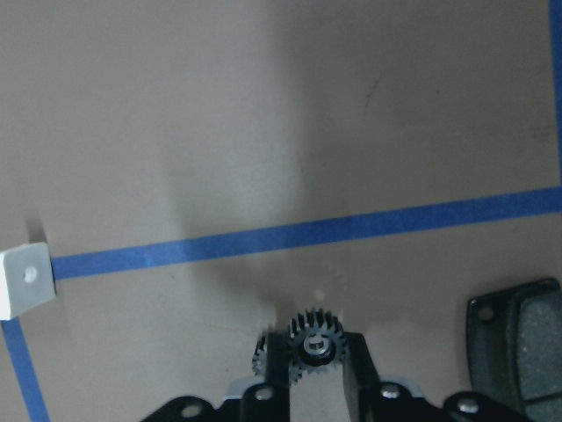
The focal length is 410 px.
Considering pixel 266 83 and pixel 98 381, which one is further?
pixel 98 381

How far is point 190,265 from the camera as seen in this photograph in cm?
17.1

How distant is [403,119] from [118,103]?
110 mm

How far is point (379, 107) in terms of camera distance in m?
0.153

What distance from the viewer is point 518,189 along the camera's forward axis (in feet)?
0.510

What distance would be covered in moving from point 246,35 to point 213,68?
17 millimetres

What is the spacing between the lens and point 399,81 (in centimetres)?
15.1

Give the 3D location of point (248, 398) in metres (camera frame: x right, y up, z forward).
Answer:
(-0.009, -0.050, 0.109)

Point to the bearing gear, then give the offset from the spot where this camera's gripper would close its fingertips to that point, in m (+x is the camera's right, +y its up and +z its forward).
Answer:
(315, 338), offset (-0.001, 0.012, -0.011)

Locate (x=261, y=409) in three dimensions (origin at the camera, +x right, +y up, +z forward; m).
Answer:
(-0.006, -0.052, 0.107)

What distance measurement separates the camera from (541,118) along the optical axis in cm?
15.0

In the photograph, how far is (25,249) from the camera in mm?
162

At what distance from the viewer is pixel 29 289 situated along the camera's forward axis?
0.162m

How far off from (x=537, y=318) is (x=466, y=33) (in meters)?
0.110

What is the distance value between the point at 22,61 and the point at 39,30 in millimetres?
14

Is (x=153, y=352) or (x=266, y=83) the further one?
(x=153, y=352)

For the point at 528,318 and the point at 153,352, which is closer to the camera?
the point at 528,318

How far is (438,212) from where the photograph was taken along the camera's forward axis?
0.522 ft
